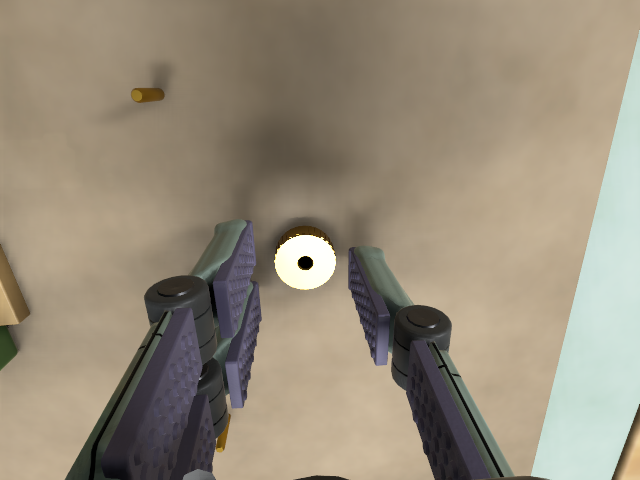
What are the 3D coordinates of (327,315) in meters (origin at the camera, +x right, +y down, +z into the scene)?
(0.004, 0.036, 0.176)

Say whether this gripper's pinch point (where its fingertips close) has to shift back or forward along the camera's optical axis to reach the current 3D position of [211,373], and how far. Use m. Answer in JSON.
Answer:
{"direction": "back", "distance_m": 0.032}

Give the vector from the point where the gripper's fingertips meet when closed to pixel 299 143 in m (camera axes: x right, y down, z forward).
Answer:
(-0.002, -0.057, 0.013)

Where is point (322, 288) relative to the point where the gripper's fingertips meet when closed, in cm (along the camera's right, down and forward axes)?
(0.7, 0.4, 3.9)

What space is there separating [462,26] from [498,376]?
170 millimetres

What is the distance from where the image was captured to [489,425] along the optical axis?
21.2 centimetres

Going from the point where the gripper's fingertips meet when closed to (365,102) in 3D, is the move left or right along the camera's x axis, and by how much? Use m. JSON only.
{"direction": "right", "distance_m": 0.023}

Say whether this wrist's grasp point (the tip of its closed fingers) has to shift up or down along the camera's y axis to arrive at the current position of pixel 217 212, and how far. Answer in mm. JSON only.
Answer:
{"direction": "up", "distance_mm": 30}

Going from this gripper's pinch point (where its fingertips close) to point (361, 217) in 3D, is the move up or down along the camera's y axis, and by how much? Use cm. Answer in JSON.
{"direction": "up", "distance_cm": 2.8}

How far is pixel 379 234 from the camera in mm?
162

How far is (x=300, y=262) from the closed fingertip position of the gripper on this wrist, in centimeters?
2.8

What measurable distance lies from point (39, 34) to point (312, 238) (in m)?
0.118

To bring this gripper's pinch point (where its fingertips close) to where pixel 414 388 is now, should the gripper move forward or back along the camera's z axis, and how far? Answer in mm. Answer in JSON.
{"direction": "back", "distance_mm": 42}

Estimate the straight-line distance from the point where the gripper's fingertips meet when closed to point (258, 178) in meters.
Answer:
0.051

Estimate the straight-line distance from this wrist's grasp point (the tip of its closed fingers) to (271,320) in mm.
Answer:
51

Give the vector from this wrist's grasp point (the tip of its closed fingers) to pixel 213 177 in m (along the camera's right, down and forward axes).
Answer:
(-0.037, -0.044, 0.016)

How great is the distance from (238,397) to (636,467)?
0.304 metres

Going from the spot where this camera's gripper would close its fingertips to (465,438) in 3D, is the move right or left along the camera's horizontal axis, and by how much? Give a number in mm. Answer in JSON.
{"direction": "right", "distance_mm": 32}

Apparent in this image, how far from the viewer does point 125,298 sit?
0.544ft

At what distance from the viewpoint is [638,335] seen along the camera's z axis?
209 mm
